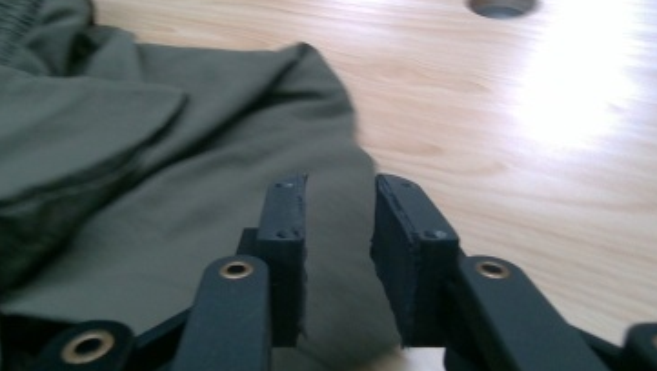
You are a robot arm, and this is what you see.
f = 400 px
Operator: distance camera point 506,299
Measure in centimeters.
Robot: 6.6 cm.
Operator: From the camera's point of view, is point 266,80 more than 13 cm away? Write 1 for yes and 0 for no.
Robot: 1
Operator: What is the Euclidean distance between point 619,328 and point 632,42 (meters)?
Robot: 0.193 m.
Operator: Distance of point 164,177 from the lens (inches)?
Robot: 9.1 in.
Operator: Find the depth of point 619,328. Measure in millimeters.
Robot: 155 mm.
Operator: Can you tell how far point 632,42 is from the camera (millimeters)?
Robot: 255 mm.
